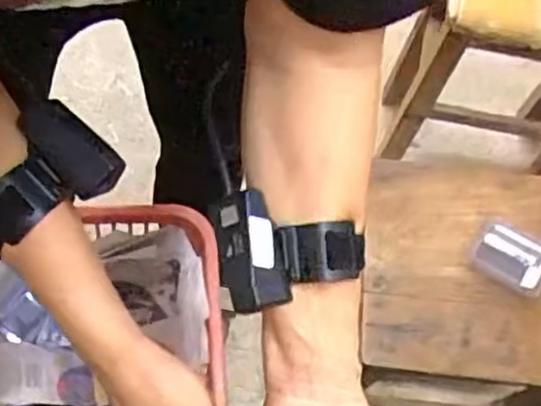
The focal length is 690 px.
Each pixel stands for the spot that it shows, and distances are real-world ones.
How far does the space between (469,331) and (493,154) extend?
811mm

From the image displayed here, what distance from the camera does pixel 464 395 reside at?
1.108 meters

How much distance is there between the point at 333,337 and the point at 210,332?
1.483ft

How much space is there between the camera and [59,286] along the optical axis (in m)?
0.413

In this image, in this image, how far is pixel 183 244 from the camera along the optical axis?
0.915 meters

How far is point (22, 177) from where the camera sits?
411 millimetres

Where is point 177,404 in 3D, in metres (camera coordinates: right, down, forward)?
(-0.057, 0.122, 0.410)

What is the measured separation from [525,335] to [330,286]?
46.6cm

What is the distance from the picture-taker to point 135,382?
41.4cm

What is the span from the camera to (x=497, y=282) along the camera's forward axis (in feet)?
2.739

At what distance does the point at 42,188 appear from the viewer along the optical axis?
0.416 m

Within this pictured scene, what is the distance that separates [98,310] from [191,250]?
0.489m

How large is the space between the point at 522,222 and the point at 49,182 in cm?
61.6

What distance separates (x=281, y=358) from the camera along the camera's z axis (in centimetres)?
42.4

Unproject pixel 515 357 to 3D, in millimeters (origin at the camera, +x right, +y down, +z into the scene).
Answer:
(260, 170, 808)

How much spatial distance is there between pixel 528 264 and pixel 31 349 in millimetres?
613

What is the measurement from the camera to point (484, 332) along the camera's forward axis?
810 millimetres

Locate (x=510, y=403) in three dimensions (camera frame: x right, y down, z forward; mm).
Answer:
(343, 298, 1083)
